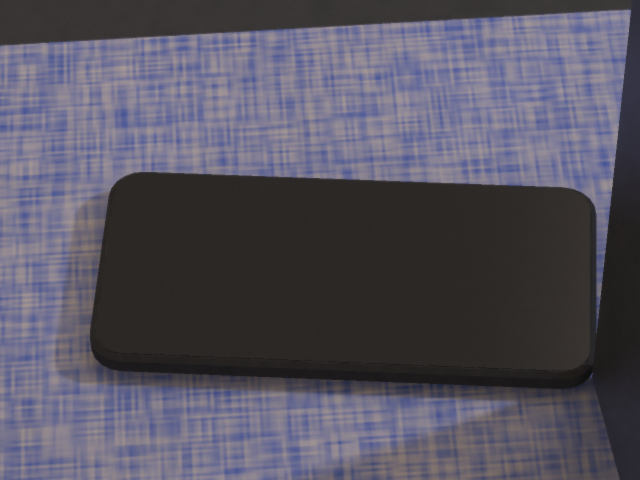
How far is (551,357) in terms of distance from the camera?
2.728ft

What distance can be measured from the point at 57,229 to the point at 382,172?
106mm

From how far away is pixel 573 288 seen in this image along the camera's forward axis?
2.780ft

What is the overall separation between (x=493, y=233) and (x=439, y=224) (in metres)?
0.017

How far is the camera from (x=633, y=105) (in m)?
0.721

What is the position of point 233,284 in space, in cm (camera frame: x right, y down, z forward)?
(-2.7, 1.4, 85.0)

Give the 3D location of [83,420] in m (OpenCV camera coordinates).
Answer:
(-0.071, 0.054, 0.830)

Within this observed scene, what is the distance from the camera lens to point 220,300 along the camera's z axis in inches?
33.33

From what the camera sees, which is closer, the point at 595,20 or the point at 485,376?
the point at 485,376

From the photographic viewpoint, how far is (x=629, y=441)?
2.594 feet

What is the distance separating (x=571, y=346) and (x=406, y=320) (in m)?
0.051

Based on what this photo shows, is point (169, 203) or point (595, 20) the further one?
point (595, 20)

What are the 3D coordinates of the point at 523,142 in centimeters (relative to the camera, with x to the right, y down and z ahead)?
(6.6, -3.2, 89.4)

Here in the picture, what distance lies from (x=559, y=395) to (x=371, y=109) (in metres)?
0.127

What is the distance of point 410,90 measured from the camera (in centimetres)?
90.9

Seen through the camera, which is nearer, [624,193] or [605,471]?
[624,193]

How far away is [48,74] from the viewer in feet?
3.004

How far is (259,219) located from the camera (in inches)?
34.09

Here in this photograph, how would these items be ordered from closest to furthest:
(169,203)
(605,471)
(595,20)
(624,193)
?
1. (624,193)
2. (605,471)
3. (169,203)
4. (595,20)

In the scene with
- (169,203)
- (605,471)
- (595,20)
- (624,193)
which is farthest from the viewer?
(595,20)

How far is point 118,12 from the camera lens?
5.874ft

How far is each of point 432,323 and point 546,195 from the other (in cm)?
6.2
